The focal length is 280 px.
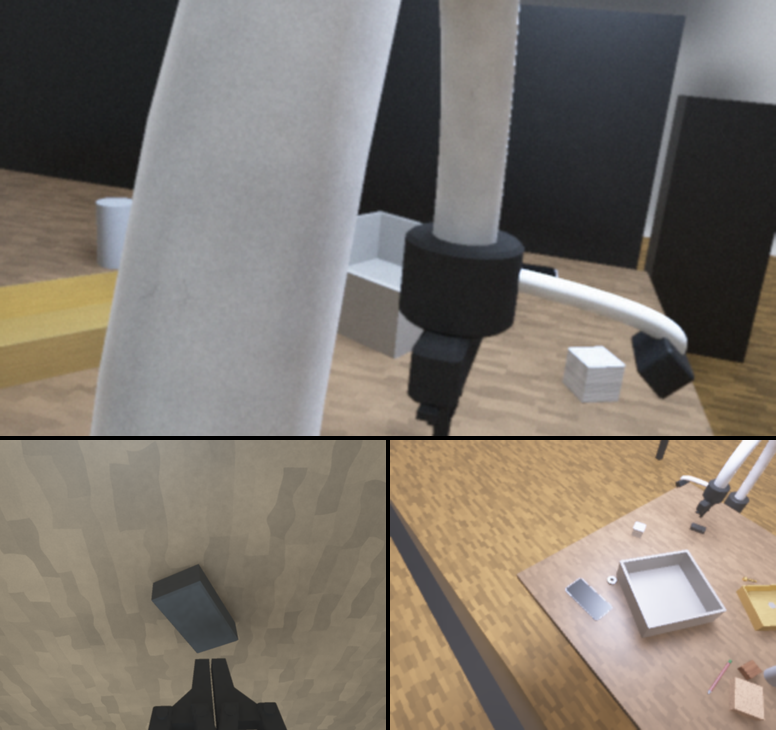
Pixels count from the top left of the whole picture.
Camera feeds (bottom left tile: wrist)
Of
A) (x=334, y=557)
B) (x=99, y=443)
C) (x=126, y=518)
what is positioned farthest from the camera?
(x=334, y=557)

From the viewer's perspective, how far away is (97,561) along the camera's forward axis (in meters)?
0.156

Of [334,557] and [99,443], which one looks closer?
[99,443]

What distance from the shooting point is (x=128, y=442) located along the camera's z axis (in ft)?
0.383

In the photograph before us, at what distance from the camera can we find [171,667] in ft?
0.757

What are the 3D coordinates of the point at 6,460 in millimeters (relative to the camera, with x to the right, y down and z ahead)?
(-79, -53, 120)

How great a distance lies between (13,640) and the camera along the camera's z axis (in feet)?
0.656

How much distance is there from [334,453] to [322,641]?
0.460 feet

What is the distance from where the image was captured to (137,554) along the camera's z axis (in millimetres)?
155

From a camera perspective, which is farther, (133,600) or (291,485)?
(133,600)

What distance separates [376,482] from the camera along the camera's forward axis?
0.132 meters

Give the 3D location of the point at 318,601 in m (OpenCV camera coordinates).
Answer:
(0.082, 0.011, 0.185)

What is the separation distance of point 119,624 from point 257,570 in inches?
3.88

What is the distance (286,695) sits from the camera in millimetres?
270

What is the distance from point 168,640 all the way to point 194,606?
2.32 inches

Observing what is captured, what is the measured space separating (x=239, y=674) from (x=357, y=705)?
0.478 ft

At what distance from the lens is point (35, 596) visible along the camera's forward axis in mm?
173

